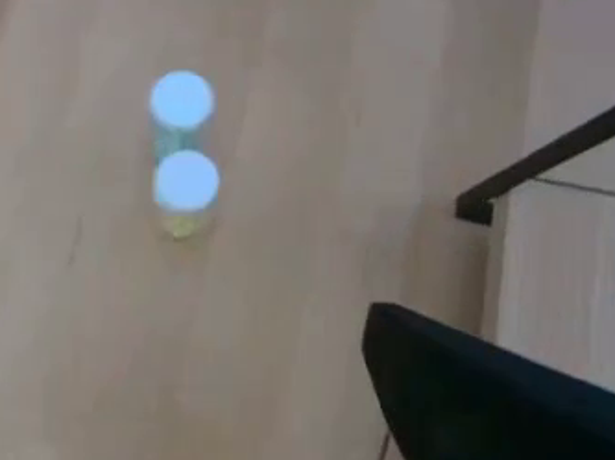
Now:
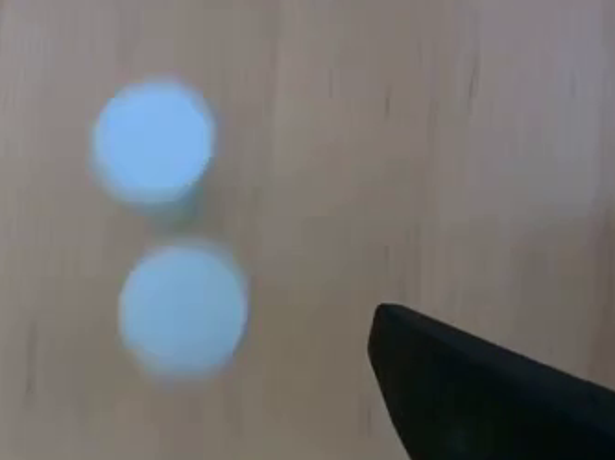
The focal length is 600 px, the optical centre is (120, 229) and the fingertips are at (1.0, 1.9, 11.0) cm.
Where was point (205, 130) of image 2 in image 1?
[210, 99]
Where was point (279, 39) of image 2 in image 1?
[255, 66]
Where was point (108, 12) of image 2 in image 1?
[157, 33]
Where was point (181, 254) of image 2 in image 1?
[191, 153]
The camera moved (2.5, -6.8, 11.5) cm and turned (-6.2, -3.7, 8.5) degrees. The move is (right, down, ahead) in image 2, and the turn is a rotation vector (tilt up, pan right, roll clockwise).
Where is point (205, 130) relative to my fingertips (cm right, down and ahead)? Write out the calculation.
Match in image 1: (210, 99)
Lens distortion: small
With the camera's turn undone = (210, 99) rotated by (6.2, 3.7, -8.5) degrees = (227, 12)
Parallax in y = 12 - 130 = -118 px
Pixels from centre = 12 - 229 = -217 px
Depth = (focal length × move down - pixels from centre × move ahead) / parallax = (600 × (-6.8) - (-217) × 11.5) / (-118) = (-4080 - (-2495.5)) / (-118) = -1584.5 / (-118) = 13.4 cm
Right of the camera = (x - centre x) × depth / focal length = (205 - 120) × 13.4 / 600 = 1.9 cm
Down from the camera = (y - centre y) × depth / focal length = (130 - 229) × 13.4 / 600 = -2.2 cm
From the fingertips = (right, down, depth) - fingertips = (1.9, -2.2, 13.4) - (1.0, 1.9, 11.0) = (0.9, -4.1, 2.4) cm
Would closing now pinch that exact spot? no
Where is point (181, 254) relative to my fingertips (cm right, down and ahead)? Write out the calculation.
Match in image 1: (191, 153)
Lens distortion: small
With the camera's turn undone = (191, 153) rotated by (6.2, 3.7, -8.5) degrees = (215, 72)
Parallax in y = 72 - 254 = -182 px
Pixels from centre = 72 - 229 = -157 px
Depth = (focal length × move down - pixels from centre × move ahead) / parallax = (600 × (-6.8) - (-157) × 11.5) / (-182) = (-4080 - (-1805.5)) / (-182) = -2274.5 / (-182) = 12.5 cm
Right of the camera = (x - centre x) × depth / focal length = (181 - 120) × 12.5 / 600 = 1.3 cm
Down from the camera = (y - centre y) × depth / focal length = (254 - 229) × 12.5 / 600 = 0.5 cm
From the fingertips = (right, down, depth) - fingertips = (1.3, 0.5, 12.5) - (1.0, 1.9, 11.0) = (0.3, -1.4, 1.5) cm
Would closing now pinch that exact spot? no
